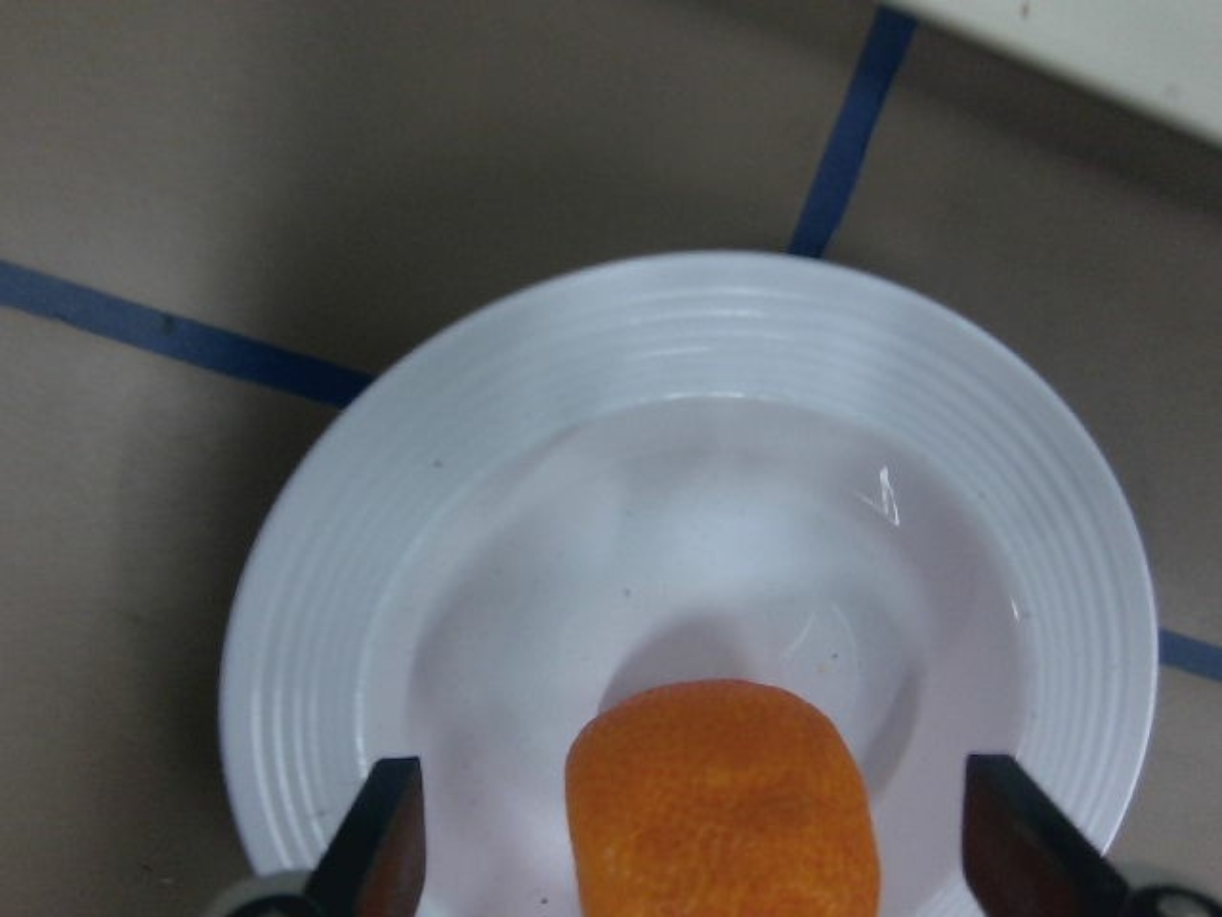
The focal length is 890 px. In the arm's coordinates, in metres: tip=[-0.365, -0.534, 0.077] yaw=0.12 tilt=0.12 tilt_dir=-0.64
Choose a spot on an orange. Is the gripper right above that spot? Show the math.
Orange: pixel (728, 803)
Spot straight below the gripper: (659, 693)
Offset right in the picture ≈ 0.011 m
Offset up in the picture ≈ -0.014 m
Picture right, in the arm's axes = (cos(yaw), sin(yaw)) = (cos(0.12), sin(0.12)) = (0.993, 0.120)
Picture up, in the arm's axes = (-sin(yaw), cos(yaw)) = (-0.120, 0.993)
Move = offset right · picture right + offset up · picture up = 0.011 · (0.993, 0.120) + (-0.014) · (-0.120, 0.993) = (0.013, -0.013) m
New position = tip + move = (-0.365, -0.534) + (0.013, -0.013) = (-0.352, -0.547) m
Length of the move = √(0.013² + (-0.013)²) = 0.018 m
Lined up (within 0.02 m)? 0.018 < 0.02, so yes
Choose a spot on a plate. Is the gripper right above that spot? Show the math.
Plate: pixel (669, 308)
Spot straight below the gripper: (659, 693)
Offset right in the picture ≈ 0.005 m
Offset up in the picture ≈ 0.083 m
Picture right, in the arm's axes = (cos(yaw), sin(yaw)) = (cos(0.12), sin(0.12)) = (0.993, 0.120)
Picture up, in the arm's axes = (-sin(yaw), cos(yaw)) = (-0.120, 0.993)
Move = offset right · picture right + offset up · picture up = 0.005 · (0.993, 0.120) + 0.083 · (-0.120, 0.993) = (-0.005, 0.083) m
New position = tip + move = (-0.365, -0.534) + (-0.005, 0.083) = (-0.370, -0.451) m
Length of the move = √((-0.005)² + 0.083²) = 0.083 m
Lined up (within 0.02 m)? 0.083 ≥ 0.02, so no
